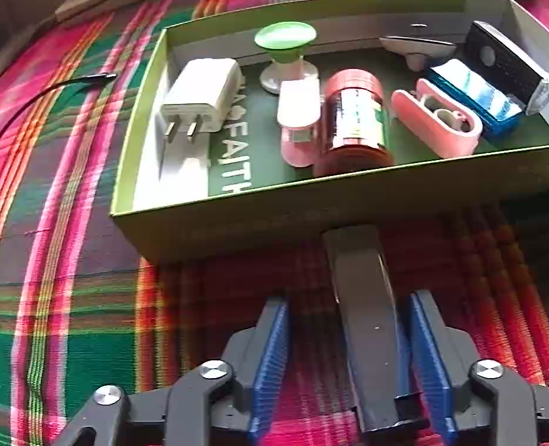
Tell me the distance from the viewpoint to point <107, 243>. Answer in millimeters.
161 mm
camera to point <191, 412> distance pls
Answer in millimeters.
69 mm
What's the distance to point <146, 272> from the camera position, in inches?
5.9 in
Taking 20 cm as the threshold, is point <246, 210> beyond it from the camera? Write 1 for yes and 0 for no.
0
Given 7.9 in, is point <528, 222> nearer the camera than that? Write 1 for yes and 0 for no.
1
